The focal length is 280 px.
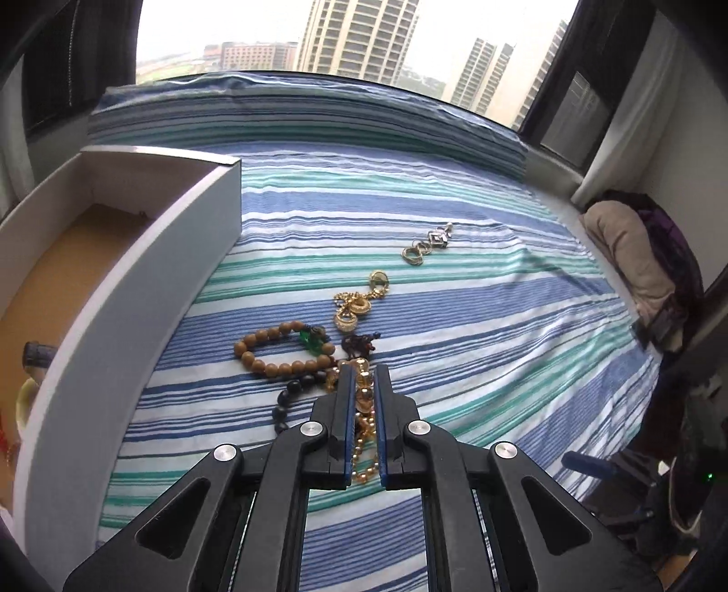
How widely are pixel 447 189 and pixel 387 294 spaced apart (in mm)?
341

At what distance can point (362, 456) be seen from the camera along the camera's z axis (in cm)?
20.1

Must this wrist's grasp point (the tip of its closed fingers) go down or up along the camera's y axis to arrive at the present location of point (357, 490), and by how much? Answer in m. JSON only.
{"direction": "down", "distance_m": 0.111}

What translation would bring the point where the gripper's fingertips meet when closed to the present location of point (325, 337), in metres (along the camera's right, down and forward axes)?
(-0.032, -0.003, 0.114)

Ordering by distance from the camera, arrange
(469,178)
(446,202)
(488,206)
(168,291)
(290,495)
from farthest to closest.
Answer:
(469,178) → (488,206) → (446,202) → (168,291) → (290,495)

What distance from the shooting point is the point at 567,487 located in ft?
0.670

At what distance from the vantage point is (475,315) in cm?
32.8

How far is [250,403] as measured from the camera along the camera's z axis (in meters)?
0.204

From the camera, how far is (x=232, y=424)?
18.9 cm

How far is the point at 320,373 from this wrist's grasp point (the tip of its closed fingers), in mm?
105

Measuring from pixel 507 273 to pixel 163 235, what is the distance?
44.5 cm

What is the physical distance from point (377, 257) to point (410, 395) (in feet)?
0.573

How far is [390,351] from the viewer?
0.268 meters

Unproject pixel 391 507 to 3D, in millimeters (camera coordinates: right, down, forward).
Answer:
(23, 162, 178)

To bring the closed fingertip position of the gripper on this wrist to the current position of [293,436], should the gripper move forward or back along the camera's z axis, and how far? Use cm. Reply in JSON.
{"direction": "back", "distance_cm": 6.0}

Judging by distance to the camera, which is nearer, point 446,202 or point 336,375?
point 336,375

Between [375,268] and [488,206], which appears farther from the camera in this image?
[488,206]

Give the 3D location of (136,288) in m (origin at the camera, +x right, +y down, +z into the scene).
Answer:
(-0.156, -0.009, 0.149)

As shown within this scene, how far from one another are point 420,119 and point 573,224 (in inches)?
25.41

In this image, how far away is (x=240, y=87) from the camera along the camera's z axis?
39.8 cm

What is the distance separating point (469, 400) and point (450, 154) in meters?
0.649

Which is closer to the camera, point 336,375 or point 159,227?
point 159,227

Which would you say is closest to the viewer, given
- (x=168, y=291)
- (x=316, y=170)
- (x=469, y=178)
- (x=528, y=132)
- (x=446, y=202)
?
(x=168, y=291)

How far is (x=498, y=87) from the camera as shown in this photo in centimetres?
66.9

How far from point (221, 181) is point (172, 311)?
0.125 m

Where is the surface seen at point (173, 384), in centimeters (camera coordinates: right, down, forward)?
(-15.8, 6.9, 19.0)

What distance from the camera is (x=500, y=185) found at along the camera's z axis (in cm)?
66.9
